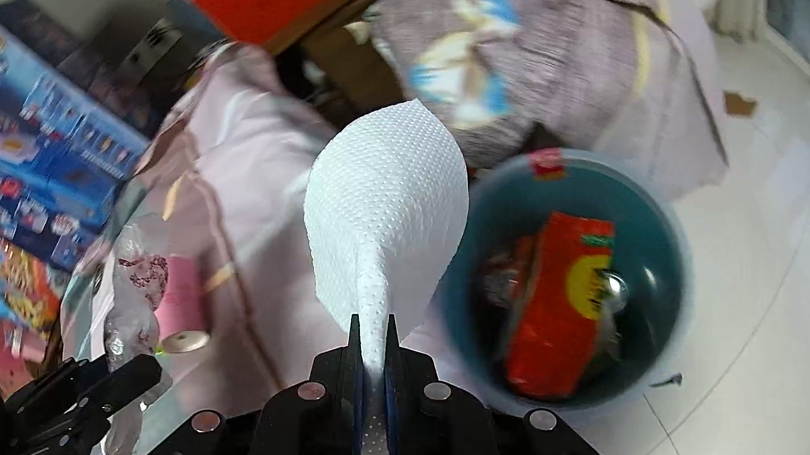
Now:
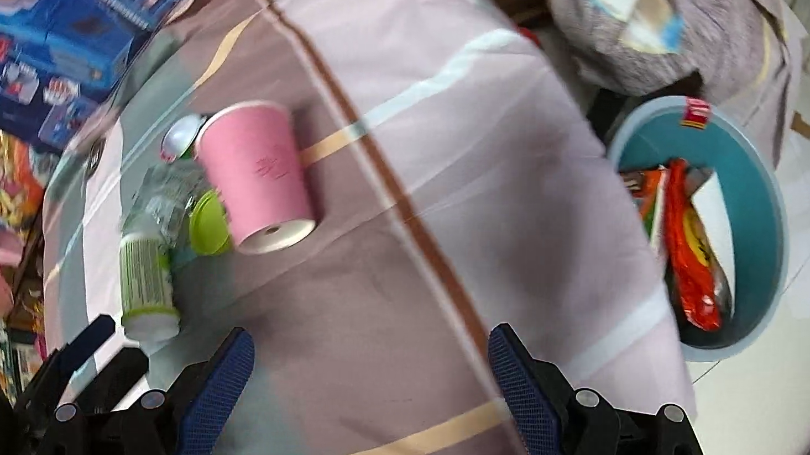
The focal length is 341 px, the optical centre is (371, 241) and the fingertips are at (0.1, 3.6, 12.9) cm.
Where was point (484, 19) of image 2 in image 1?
[304, 163]
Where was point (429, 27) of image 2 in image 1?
[269, 179]
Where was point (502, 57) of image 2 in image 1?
[304, 196]
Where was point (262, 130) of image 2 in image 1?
[169, 275]
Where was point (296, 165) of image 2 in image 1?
[195, 295]
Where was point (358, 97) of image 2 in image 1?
[235, 240]
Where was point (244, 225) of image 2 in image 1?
[160, 334]
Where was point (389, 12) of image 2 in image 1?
[250, 169]
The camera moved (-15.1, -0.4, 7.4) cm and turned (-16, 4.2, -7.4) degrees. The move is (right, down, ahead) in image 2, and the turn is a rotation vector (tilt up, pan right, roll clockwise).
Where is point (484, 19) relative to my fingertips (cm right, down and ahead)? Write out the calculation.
Match in image 1: (304, 163)
Lens distortion: too large to triangulate
Depth by eye ≈ 19.5 cm
Right of the camera ≈ 8.0 cm
Down from the camera ≈ -15.8 cm
Offset = (right, down, depth) - fingertips = (8.0, -15.8, 19.5) - (0.1, 3.6, 12.9) = (7.9, -19.4, 6.6) cm
Would closing now pinch that exact spot? no
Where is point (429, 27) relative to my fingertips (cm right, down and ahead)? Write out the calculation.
Match in image 1: (269, 179)
Lens distortion: too large to triangulate
Depth by eye ≈ 20.9 cm
Right of the camera ≈ 4.2 cm
Down from the camera ≈ -15.5 cm
Offset = (right, down, depth) - fingertips = (4.2, -15.5, 20.9) - (0.1, 3.6, 12.9) = (4.1, -19.1, 8.0) cm
Would closing now pinch that exact spot? no
